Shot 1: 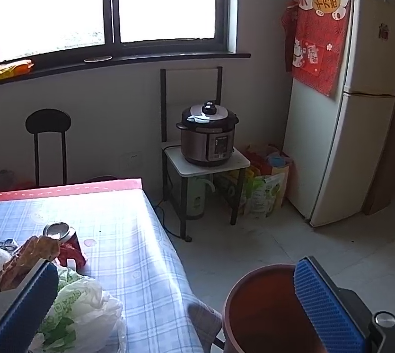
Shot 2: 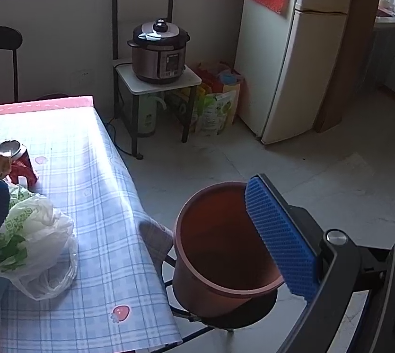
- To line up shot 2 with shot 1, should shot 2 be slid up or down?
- Down.
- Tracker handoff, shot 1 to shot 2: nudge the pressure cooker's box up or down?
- Up.
